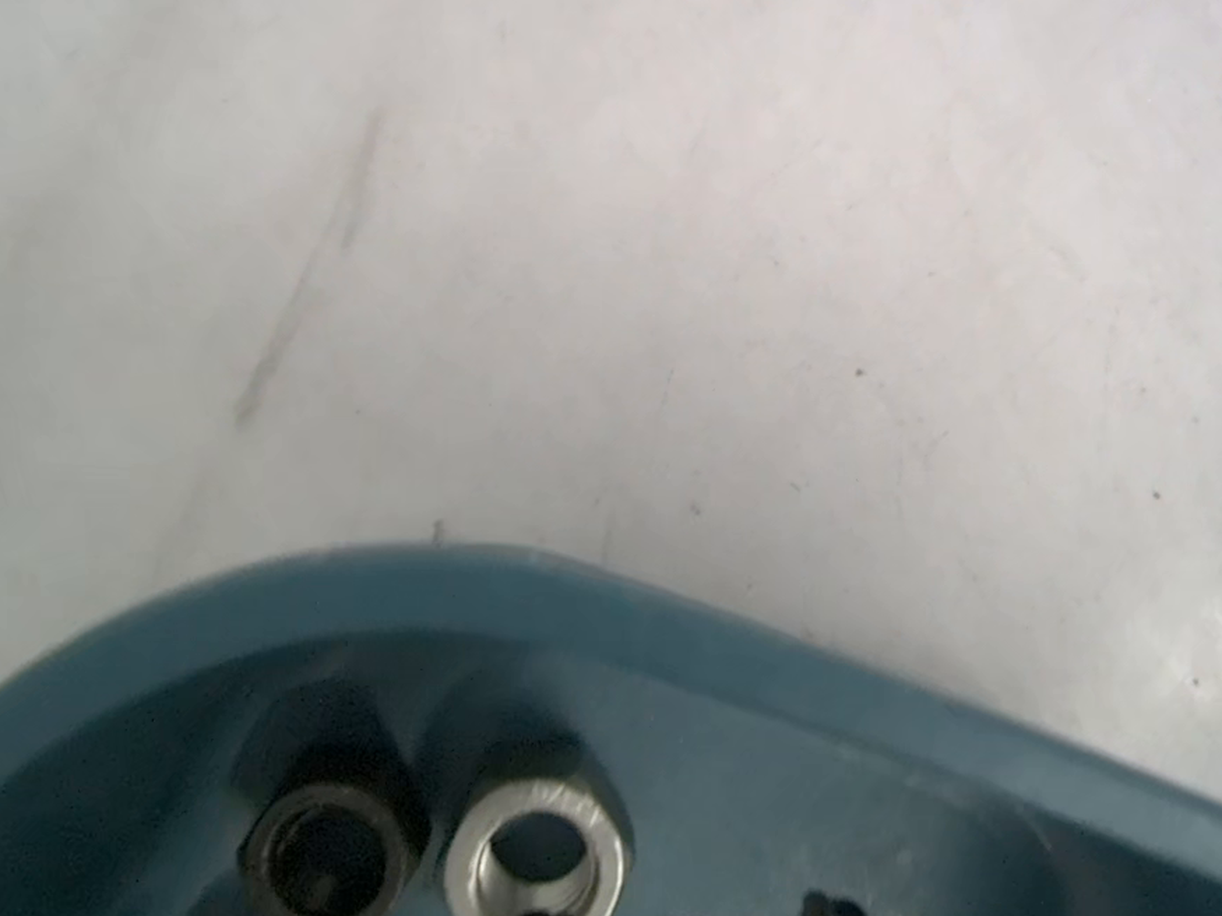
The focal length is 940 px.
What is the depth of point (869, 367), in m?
0.138
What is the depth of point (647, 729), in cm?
13.5
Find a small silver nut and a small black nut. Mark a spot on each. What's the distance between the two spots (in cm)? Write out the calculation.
Small silver nut: at (542, 845), depth ≈ 13.1 cm
Small black nut: at (337, 839), depth ≈ 12.6 cm
Offset across the image ≈ 2.7 cm
Depth offset = 13.1 − 12.6 = 0.5 cm
Straight-line distance = √(offset across the image² + depth offset²) = √(2.7² + 0.5²) = 2.7 cm
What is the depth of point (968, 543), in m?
0.142
